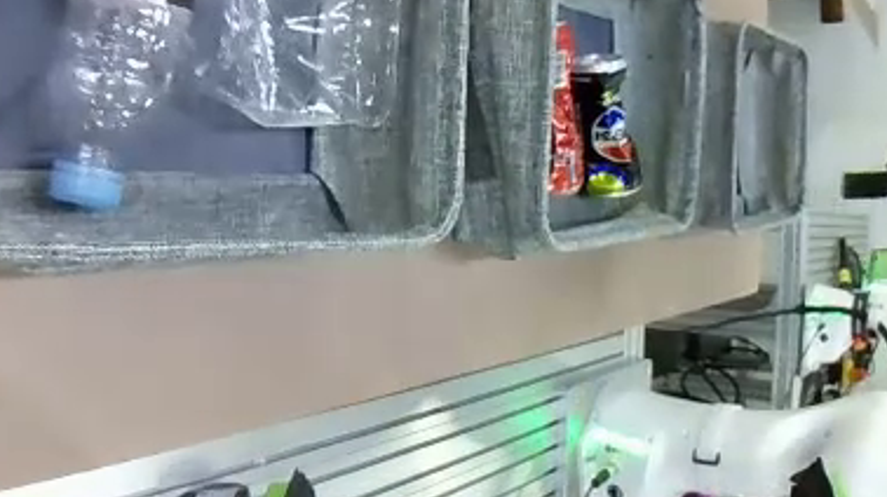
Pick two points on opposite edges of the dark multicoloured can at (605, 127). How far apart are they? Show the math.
Real size: about 11.7 cm
Edge pixels: (597, 53), (614, 195)
Size in pixels = sqrt((614 - 597)^2 + (195 - 53)^2) = 143 px
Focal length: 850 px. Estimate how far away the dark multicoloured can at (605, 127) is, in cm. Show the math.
Distance from the camera = focal length * real size / size in pixels = 850 * 11.7 / 143 = 69.5 cm
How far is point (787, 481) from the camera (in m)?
0.932
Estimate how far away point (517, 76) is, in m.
0.510
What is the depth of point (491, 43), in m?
0.513
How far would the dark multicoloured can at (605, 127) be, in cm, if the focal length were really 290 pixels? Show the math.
Distance from the camera = focal length * real size / size in pixels = 290 * 11.7 / 143 = 23.7 cm
